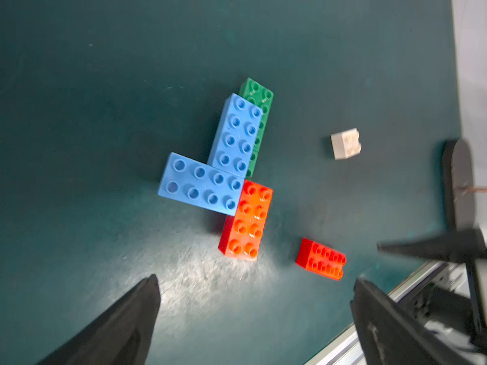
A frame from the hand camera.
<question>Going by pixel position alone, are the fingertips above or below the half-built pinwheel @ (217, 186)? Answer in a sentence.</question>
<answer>In the frame, the fingertips are below the half-built pinwheel @ (217, 186).</answer>
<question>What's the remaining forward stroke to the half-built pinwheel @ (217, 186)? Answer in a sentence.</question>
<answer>Along where the gripper points, the separation between its tips and the half-built pinwheel @ (217, 186) is 8.2 centimetres.</answer>
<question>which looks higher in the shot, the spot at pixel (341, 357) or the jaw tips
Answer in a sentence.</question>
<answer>The jaw tips are higher in the shot.</answer>
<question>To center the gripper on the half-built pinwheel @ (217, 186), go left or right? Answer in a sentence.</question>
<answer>To reach the half-built pinwheel @ (217, 186), the hand has to go left.</answer>
